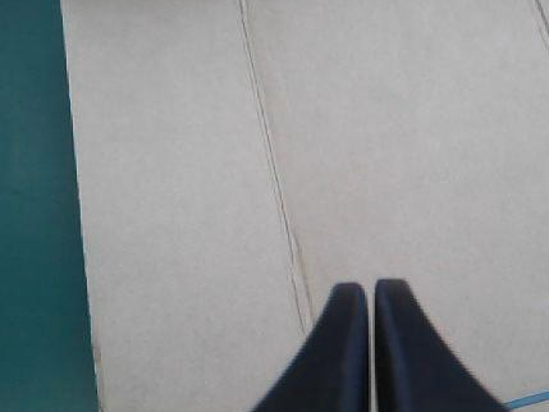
**Question:** The teal-green cover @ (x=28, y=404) is how far from the camera?
**Answer:** 318 mm

**Question:** Quick one: lateral offset from the jaws to the teal-green cover?
**Answer:** Left: 167 mm

**Question:** vertical offset, wrist-cam image, gripper line to the teal-green cover
**Answer:** Down: 154 mm

